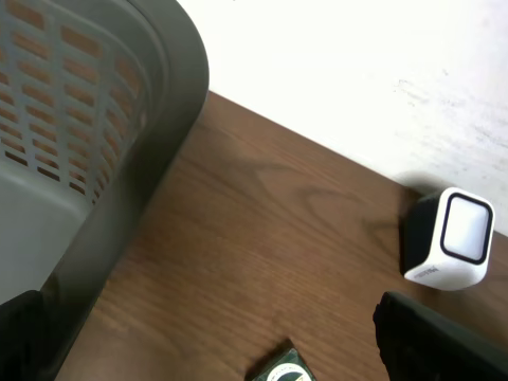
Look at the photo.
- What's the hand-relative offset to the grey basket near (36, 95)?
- 0.130 meters left / 0.023 meters up / 0.197 meters forward
